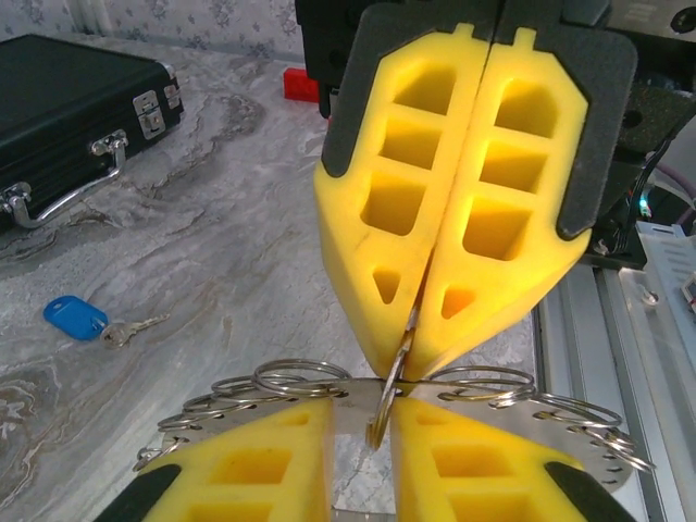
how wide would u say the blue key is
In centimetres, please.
2.2
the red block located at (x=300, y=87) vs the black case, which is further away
red block
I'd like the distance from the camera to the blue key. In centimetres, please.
27.2
